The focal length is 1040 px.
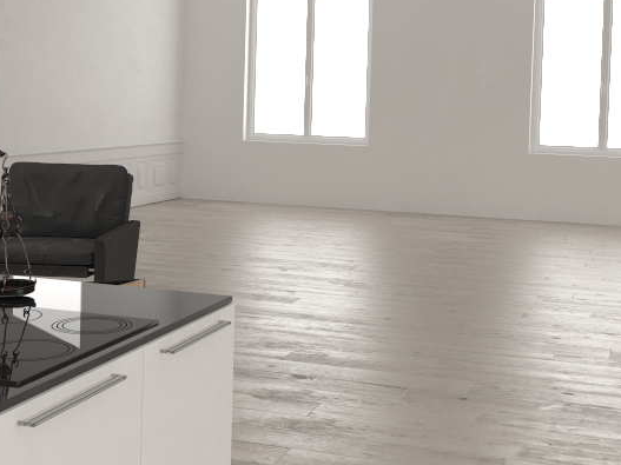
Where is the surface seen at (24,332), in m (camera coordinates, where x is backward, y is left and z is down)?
(-2.54, 0.69, 0.24)

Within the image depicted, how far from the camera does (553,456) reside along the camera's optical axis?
4443mm

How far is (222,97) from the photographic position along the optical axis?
45.9 feet

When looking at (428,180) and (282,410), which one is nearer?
(282,410)

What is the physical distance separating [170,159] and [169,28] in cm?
174

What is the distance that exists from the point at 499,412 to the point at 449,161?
27.3ft

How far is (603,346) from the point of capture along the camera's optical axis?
6392mm

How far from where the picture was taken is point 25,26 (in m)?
10.5

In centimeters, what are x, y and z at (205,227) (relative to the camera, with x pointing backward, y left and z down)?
(-1130, 113, -6)

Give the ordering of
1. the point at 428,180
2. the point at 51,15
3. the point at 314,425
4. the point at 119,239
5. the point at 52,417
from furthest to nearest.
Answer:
the point at 428,180, the point at 51,15, the point at 119,239, the point at 314,425, the point at 52,417

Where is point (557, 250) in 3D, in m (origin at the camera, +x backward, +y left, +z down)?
(-10.38, -2.46, 0.17)

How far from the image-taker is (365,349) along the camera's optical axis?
6178 mm

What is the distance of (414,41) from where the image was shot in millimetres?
13071

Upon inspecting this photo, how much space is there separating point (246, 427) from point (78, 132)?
759 centimetres

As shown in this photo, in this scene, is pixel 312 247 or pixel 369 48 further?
pixel 369 48

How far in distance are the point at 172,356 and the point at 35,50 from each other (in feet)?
28.5

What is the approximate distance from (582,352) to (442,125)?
23.5 ft

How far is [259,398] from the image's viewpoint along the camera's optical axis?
5152 millimetres

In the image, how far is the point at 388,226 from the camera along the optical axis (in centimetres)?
1184

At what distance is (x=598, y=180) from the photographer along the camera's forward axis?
41.3 feet

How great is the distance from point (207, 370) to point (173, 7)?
37.2ft

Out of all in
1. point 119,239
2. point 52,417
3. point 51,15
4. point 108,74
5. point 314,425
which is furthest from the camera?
point 108,74

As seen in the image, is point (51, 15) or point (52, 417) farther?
point (51, 15)
